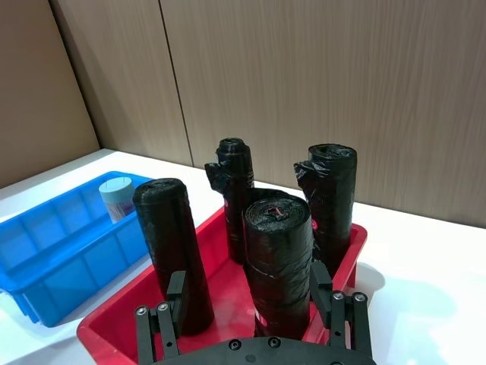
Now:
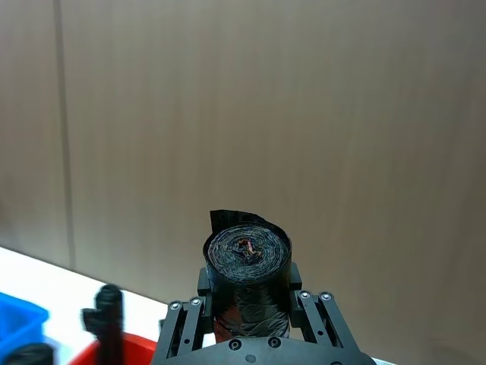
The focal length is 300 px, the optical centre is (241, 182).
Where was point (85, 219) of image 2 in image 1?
[197, 109]
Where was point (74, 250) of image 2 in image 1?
[191, 145]
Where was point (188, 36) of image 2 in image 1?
out of view
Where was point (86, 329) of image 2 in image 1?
[212, 188]
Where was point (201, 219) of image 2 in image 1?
[325, 74]
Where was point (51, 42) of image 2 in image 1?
out of view
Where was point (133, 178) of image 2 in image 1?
[238, 44]
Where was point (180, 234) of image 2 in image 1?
[300, 101]
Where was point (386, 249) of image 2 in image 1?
out of view
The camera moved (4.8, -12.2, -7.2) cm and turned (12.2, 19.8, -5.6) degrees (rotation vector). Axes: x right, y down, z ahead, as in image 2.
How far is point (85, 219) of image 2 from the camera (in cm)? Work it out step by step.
In image 1: (197, 109)
Lens distortion: small
Corrected for the turn = (197, 109) rotated by (-12.2, -19.8, 5.6) degrees = (89, 161)
Parallax in y = 161 − 219 = -58 px
Pixels from centre = 161 − 182 = -21 px
Depth = (focal length × move down − pixels from centre × move ahead) ÷ parallax = (300 × (-12.2) − (-21) × (-7.2)) ÷ (-58) = (-3660 − 151.2) ÷ (-58) = -3811.2 ÷ (-58) = 65.7 cm
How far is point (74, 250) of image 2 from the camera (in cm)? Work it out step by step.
In image 1: (191, 145)
Lens distortion: small
Corrected for the turn = (191, 145) rotated by (-12.2, -19.8, 5.6) degrees = (75, 198)
Parallax in y = 198 − 250 = -52 px
Pixels from centre = 198 − 182 = 16 px
Depth = (focal length × move down − pixels from centre × move ahead) ÷ parallax = (300 × (-12.2) − 16 × (-7.2)) ÷ (-52) = (-3660 − (-115.2)) ÷ (-52) = -3544.8 ÷ (-52) = 68.2 cm
